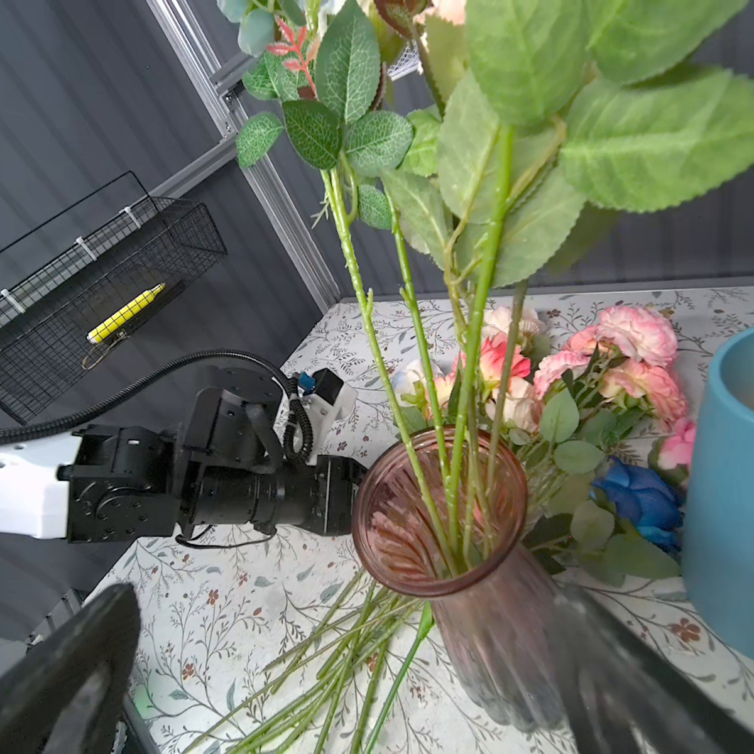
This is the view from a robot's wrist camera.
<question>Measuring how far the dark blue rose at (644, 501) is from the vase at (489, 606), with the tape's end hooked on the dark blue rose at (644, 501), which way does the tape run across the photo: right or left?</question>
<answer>left</answer>
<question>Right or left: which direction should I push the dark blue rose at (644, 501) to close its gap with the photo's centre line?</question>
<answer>left</answer>
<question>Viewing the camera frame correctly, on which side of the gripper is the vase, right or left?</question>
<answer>right</answer>
